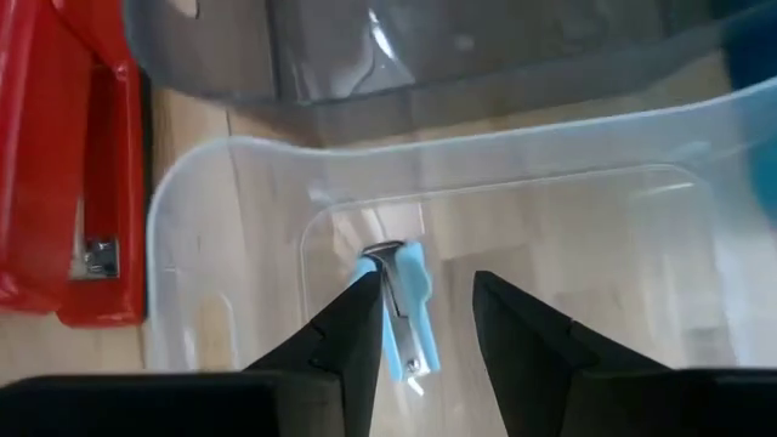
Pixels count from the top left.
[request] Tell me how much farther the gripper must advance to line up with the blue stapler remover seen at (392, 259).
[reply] approx. 1.4 in
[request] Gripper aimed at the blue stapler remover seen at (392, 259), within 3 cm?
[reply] yes
